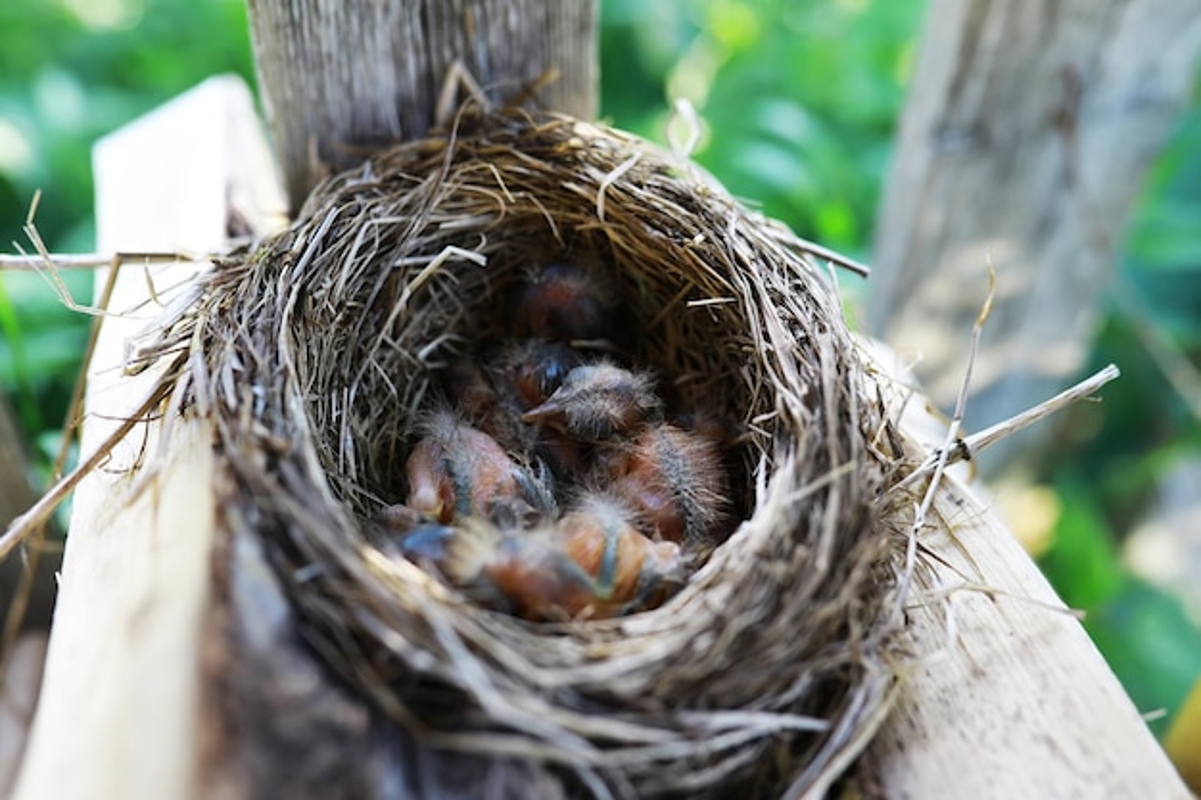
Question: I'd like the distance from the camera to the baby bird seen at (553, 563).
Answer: 24.3 cm from the camera.

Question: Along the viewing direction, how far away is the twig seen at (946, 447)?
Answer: The camera is 25.8 cm from the twig seen at (946, 447).

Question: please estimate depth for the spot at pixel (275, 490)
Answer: I'd estimate 22.1 cm.

